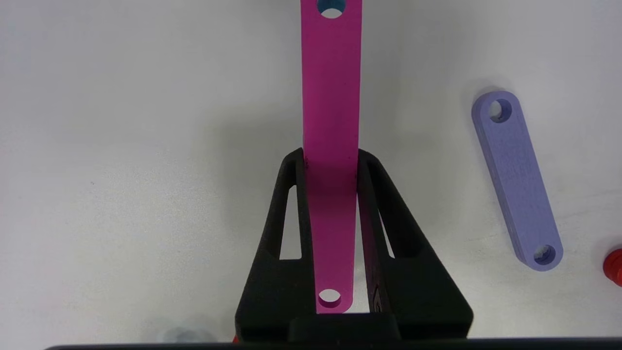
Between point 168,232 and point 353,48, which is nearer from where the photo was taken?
point 353,48

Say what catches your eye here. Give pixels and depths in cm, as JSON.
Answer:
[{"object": "short pink strip", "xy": [330, 145], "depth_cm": 11.5}]

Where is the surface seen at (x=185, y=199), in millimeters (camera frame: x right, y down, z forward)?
(-58, 13, 149)

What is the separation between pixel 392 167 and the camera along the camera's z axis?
0.146 metres

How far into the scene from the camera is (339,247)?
0.419ft

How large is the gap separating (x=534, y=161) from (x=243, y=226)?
13.5 centimetres

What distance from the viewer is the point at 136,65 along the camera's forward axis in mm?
141

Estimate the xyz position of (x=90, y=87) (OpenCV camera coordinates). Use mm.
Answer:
(-100, -39, 143)

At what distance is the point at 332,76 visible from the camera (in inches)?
4.22

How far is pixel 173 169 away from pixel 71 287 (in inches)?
3.26

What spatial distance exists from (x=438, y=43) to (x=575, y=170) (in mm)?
89

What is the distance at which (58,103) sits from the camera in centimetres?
14.4

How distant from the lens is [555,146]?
0.472 ft

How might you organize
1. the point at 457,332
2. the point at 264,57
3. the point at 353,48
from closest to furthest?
the point at 457,332 → the point at 353,48 → the point at 264,57

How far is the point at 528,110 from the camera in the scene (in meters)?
0.141

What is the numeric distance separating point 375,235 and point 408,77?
8.4 cm

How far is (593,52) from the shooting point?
138mm

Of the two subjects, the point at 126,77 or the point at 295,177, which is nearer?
the point at 295,177
